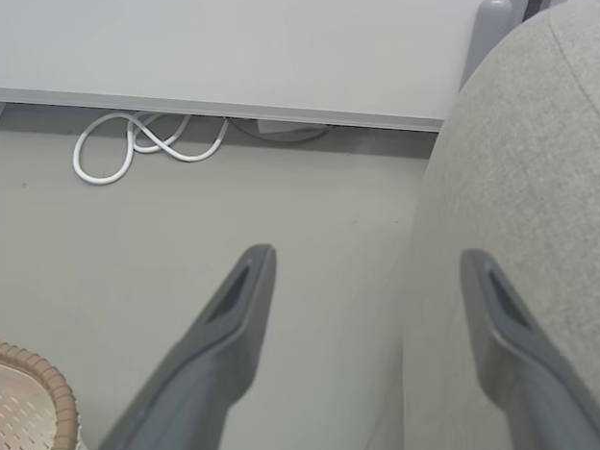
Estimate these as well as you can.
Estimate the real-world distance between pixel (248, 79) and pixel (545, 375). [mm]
592 millimeters.
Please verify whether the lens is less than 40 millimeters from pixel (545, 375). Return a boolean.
False
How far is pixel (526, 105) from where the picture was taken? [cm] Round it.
19 centimeters.
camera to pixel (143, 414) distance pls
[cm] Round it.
7 centimeters.
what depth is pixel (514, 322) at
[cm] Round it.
8 centimeters.
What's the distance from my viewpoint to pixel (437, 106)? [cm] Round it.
60 centimeters.
